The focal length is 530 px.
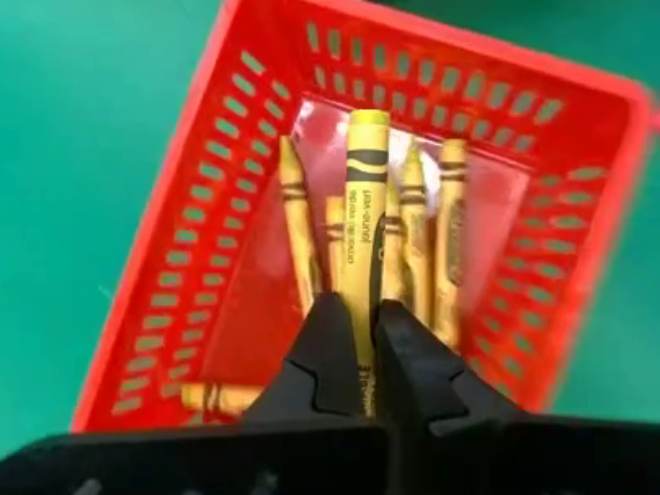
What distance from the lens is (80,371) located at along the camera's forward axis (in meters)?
0.219

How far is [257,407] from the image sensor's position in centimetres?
6.4

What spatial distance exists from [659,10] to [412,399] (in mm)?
186

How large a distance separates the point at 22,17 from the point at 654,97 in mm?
257

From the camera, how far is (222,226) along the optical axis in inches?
7.38

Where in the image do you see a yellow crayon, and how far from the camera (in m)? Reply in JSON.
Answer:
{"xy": [363, 208], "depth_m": 0.105}

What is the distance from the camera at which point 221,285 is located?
0.199 meters

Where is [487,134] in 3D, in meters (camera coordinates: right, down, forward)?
(0.051, -0.037, 0.175)

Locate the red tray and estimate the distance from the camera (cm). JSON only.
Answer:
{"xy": [226, 200], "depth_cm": 18.3}

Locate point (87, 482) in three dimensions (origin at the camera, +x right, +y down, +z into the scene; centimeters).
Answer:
(-1.7, 1.6, 3.6)

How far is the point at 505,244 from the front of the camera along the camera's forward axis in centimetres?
18.5

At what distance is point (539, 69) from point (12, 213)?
8.48 inches

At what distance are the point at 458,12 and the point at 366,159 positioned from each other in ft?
0.392

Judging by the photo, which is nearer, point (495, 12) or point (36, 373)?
point (495, 12)

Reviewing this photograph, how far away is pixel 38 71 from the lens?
0.740 ft

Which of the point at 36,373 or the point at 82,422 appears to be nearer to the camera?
the point at 82,422

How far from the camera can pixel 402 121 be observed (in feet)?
0.619

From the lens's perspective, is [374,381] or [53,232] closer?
[374,381]

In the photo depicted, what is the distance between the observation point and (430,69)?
14.9 centimetres
